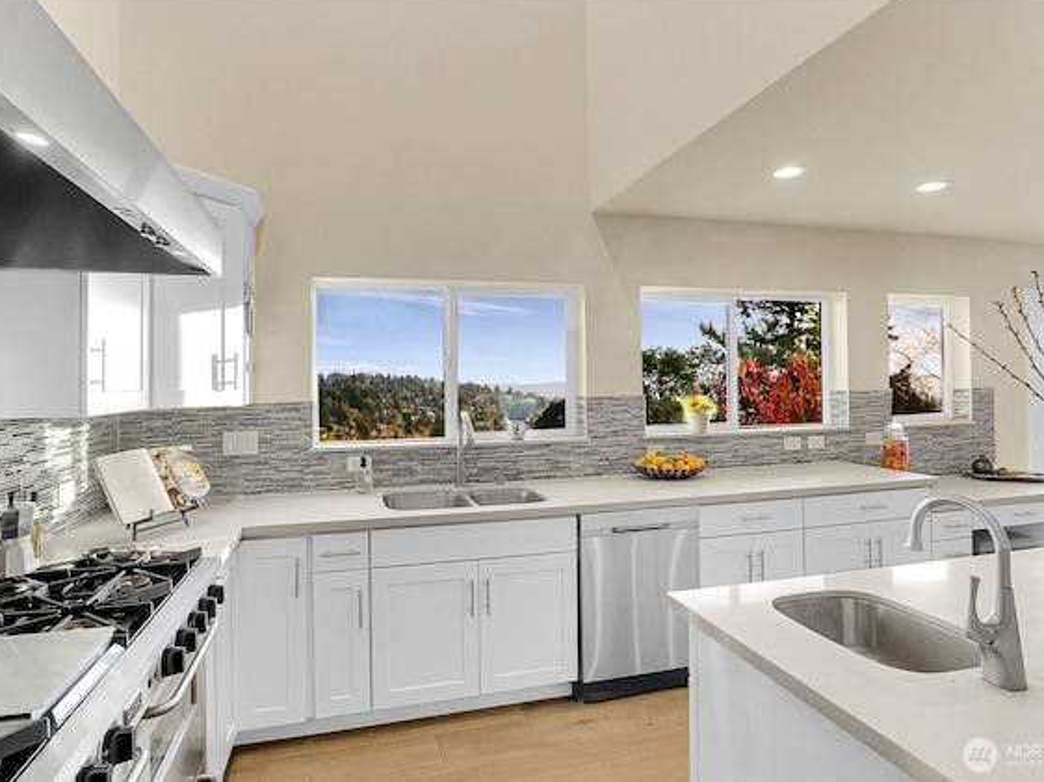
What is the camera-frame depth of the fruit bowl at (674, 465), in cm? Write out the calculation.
Edge pixels: (633, 463), (706, 468)
Actual span across the view ≈ 37.6 cm
Span in the image = √((706 − 633)² + (468 − 463)²) = 73 px
Focal length ≈ 640 px
Distance from the camera = focal length × actual span ÷ span in the image = 640 × 37.6 ÷ 73 = 329.6 cm
